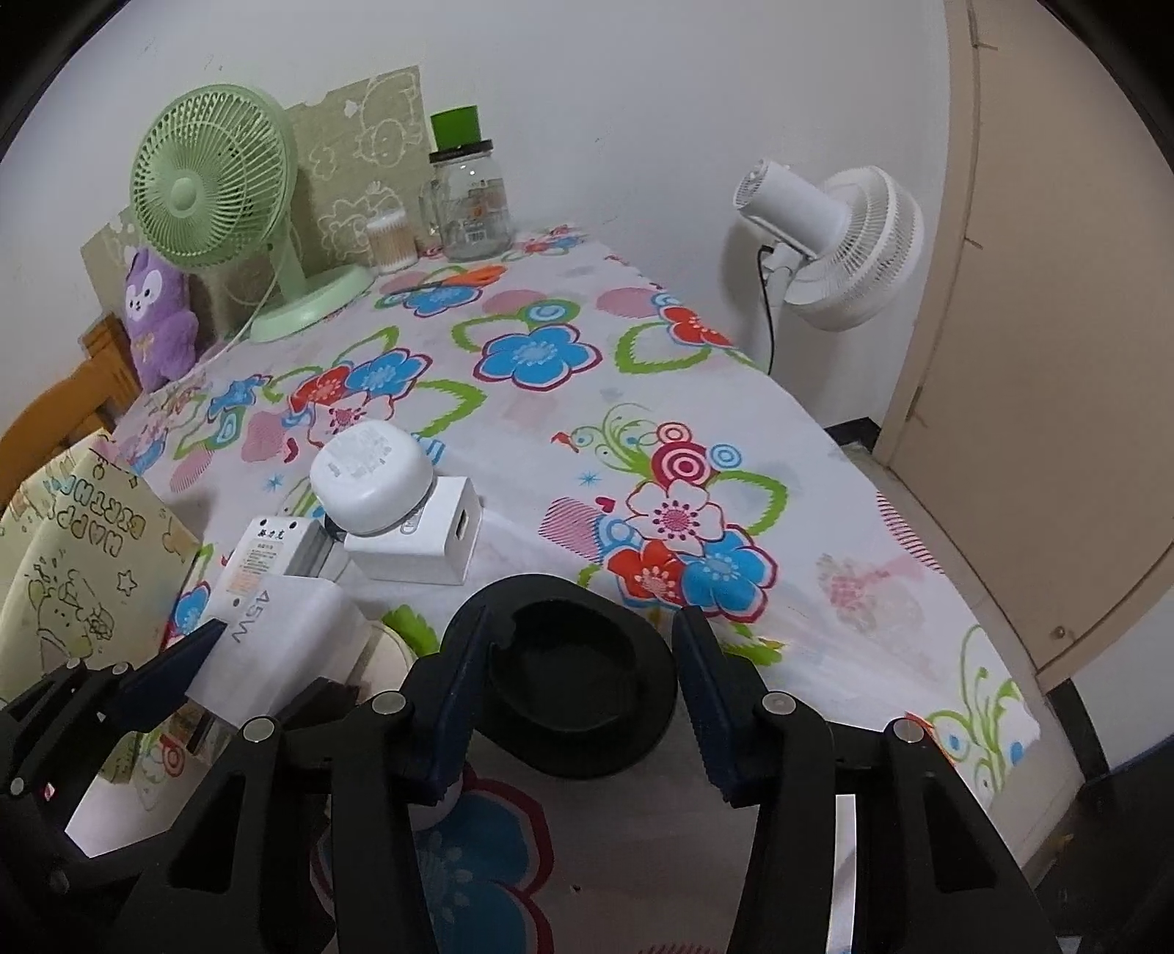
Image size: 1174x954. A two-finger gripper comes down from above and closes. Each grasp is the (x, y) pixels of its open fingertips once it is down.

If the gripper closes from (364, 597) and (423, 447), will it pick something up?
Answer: Yes

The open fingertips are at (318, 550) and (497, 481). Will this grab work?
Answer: Yes

